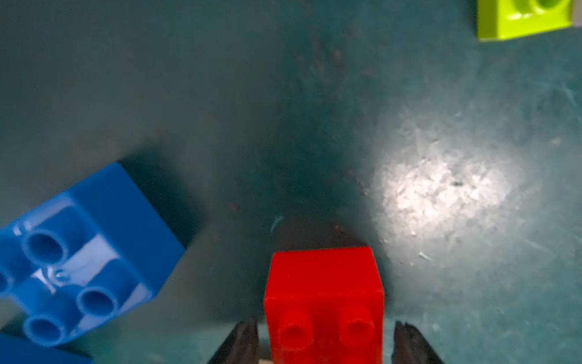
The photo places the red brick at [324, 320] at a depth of 8 cm.
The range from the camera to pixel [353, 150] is 8 cm.
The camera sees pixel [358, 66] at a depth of 7 cm.
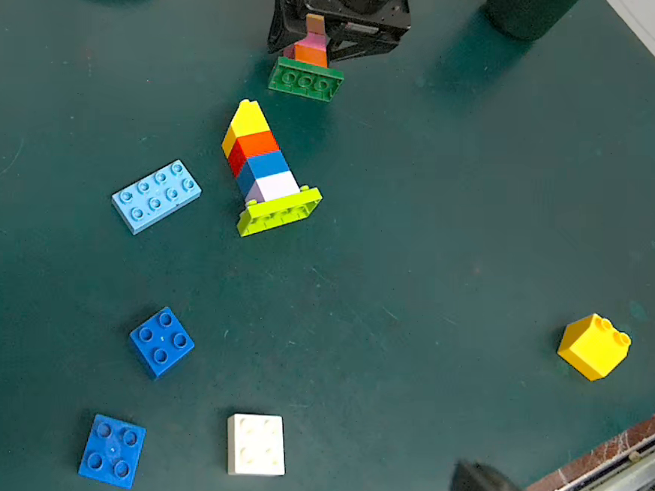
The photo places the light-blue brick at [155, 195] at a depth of 37 cm.
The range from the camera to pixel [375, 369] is 40 cm.
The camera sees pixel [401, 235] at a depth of 46 cm.
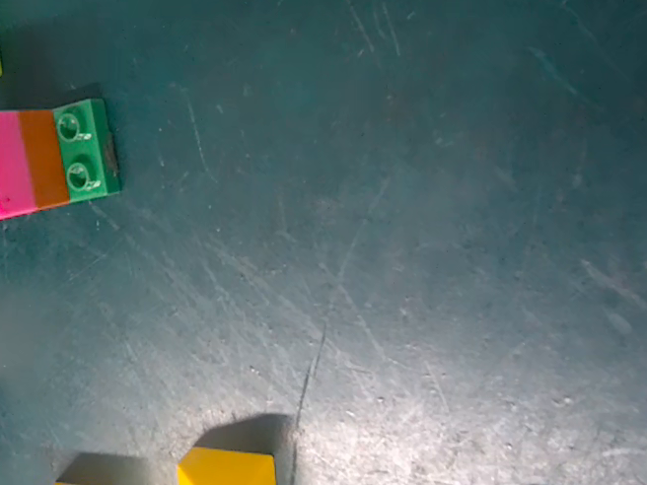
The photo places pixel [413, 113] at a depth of 20 cm.
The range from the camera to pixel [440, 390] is 21 cm.
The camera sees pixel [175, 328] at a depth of 23 cm.
